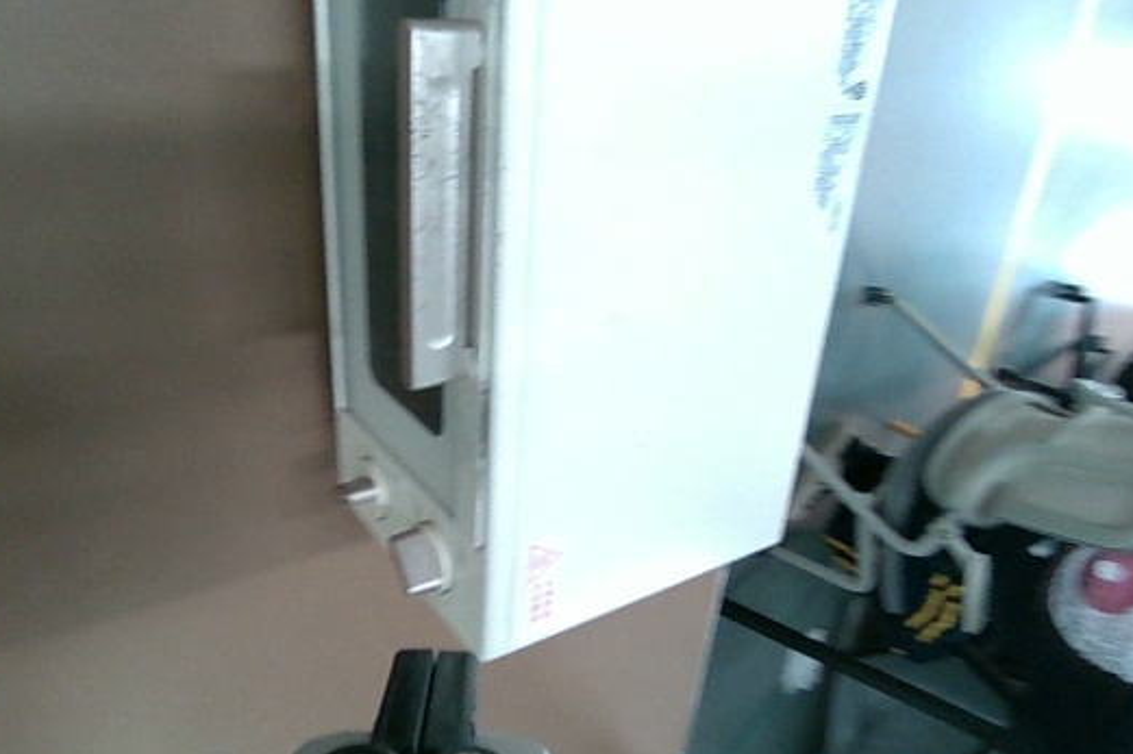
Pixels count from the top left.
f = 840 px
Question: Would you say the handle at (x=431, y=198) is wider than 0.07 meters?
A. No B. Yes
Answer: A

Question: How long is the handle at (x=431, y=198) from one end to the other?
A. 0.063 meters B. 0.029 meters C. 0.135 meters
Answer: C

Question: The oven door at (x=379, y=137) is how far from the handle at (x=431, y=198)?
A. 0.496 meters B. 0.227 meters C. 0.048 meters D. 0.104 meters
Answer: D

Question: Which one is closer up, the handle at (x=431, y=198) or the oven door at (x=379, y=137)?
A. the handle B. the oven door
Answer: A

